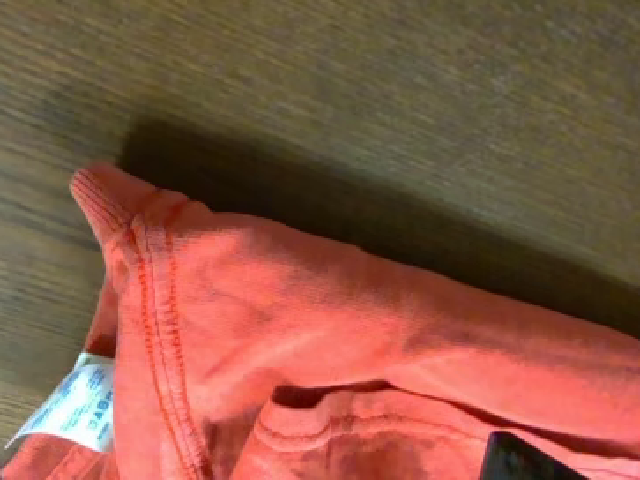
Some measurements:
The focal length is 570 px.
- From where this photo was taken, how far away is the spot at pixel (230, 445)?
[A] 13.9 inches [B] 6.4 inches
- B
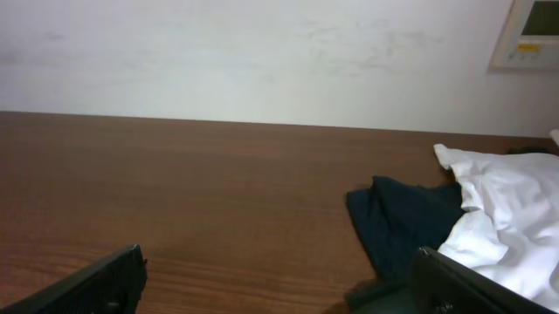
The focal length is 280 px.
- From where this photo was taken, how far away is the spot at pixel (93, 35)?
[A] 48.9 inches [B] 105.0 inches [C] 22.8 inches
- C
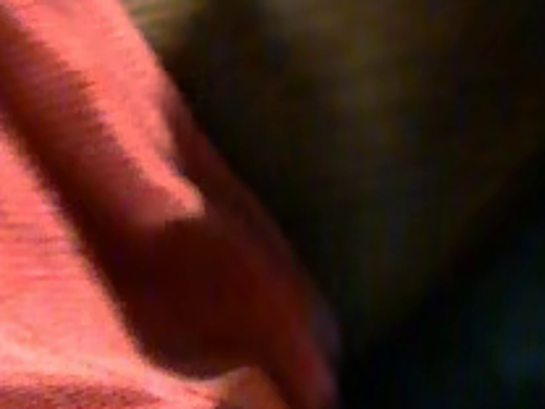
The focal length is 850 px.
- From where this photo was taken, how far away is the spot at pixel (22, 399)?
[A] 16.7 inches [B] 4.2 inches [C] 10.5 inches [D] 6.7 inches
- B
